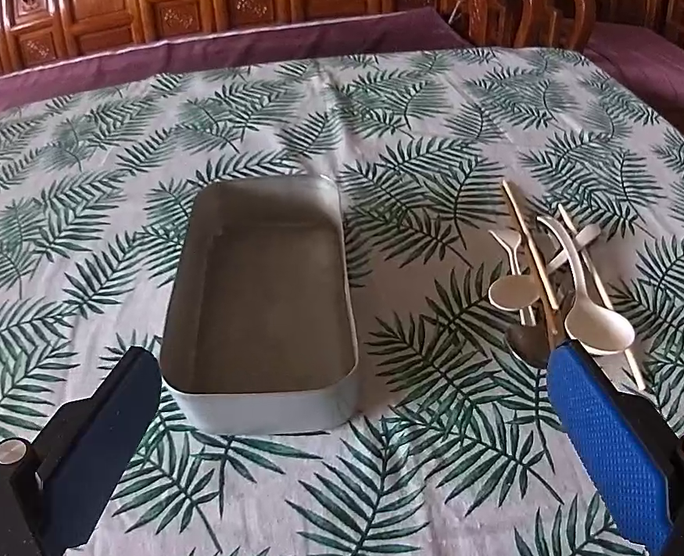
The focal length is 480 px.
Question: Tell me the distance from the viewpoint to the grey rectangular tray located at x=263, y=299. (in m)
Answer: Approx. 0.379 metres

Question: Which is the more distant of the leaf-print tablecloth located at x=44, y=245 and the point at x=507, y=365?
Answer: The leaf-print tablecloth located at x=44, y=245

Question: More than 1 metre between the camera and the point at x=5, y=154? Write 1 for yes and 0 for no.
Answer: 0

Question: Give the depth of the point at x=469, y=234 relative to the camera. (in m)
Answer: Approx. 0.425 metres

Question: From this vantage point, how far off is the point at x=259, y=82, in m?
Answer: Approx. 0.670 metres

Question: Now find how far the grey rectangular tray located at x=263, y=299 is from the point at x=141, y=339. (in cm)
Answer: Approx. 10.3 centimetres

